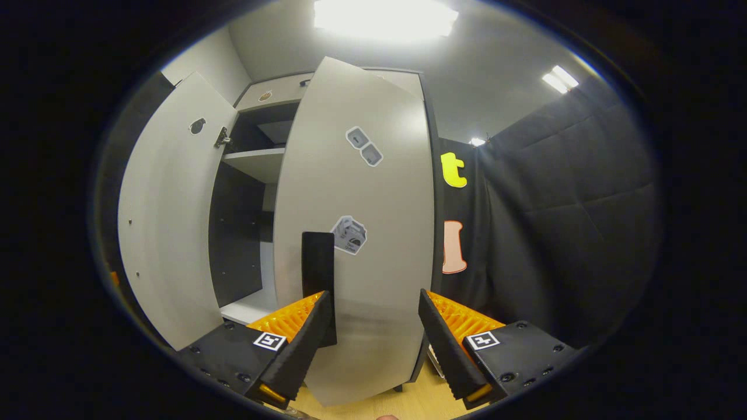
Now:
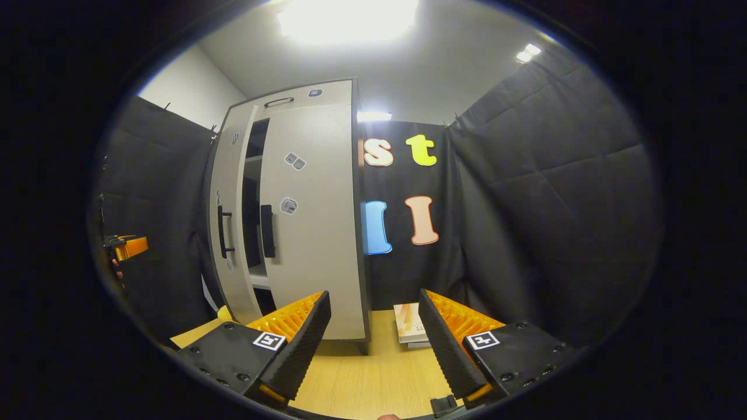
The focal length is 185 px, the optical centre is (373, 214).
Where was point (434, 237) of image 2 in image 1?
[462, 265]
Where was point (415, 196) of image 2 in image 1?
[447, 220]
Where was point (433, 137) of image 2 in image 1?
[463, 157]
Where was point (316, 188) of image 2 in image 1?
[386, 209]
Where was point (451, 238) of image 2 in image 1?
[476, 266]
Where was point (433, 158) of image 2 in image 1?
[463, 180]
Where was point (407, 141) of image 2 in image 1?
[441, 158]
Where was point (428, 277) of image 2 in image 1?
hidden
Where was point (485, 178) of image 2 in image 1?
[520, 206]
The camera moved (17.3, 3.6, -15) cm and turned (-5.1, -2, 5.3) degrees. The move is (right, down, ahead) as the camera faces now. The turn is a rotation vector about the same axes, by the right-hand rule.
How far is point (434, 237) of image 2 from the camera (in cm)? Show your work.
Match in image 1: (462, 265)
Lens distortion: too large to triangulate
Estimated depth ~ 101.7 cm
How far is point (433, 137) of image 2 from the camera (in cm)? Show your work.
Match in image 1: (463, 157)
Lens distortion: too large to triangulate
Estimated depth ~ 117.8 cm
